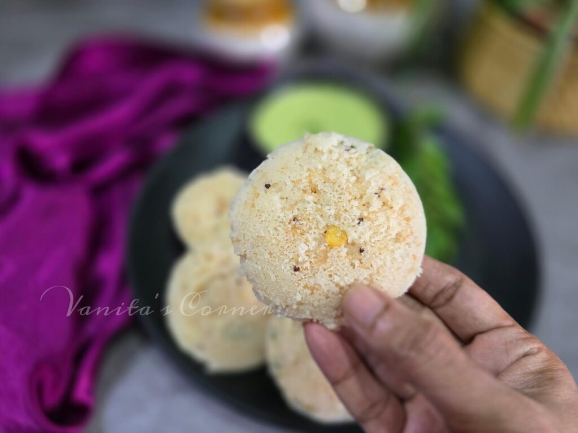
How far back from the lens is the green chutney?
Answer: 43.0 centimeters
